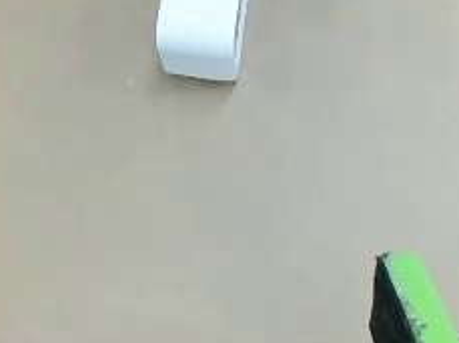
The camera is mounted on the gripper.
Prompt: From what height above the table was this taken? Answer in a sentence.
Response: The lens's height over the table is 46.3 cm.

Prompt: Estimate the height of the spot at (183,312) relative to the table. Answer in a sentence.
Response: Measured up from the table, the spot at (183,312) is at 0.0 cm.

